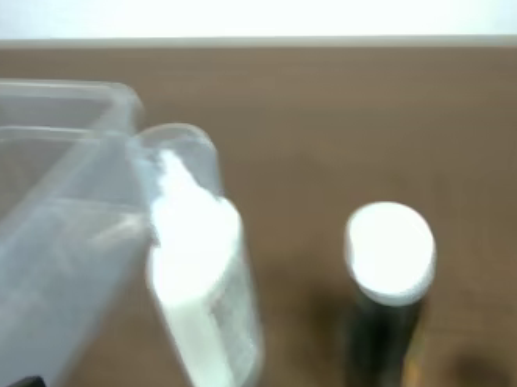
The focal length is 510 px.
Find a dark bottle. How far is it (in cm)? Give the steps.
Position in the image: (388, 234)
Opposite edges: (352, 312), (423, 313)
Apparent size = √((423 − 352)² + (313 − 312)²) = 71 px
True size ≈ 2.8 cm
Distance from the camera = focal length × true size / apparent size = 510 × 2.8 / 71 = 20.1 cm
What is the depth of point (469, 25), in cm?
56.8
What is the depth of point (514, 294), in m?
0.30
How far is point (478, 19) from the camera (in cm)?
56.1
